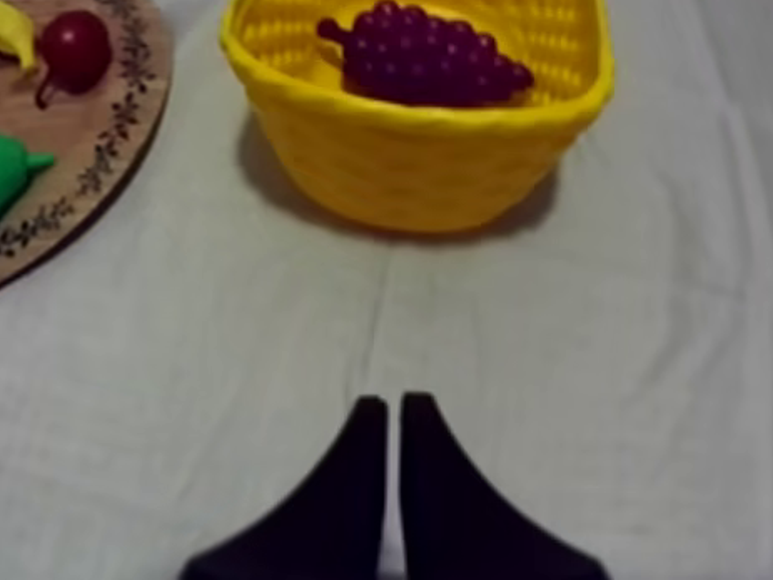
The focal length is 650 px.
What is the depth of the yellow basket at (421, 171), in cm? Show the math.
Actual size ≈ 15.4 cm
Edges: (247, 91), (610, 91)
Apparent size = 610 - 247 = 363 px
Distance from the camera = focal length × actual size / apparent size = 650 × 15.4 / 363 = 27.6 cm
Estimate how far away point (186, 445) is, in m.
0.271
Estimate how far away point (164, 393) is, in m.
0.281
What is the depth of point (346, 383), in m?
0.297
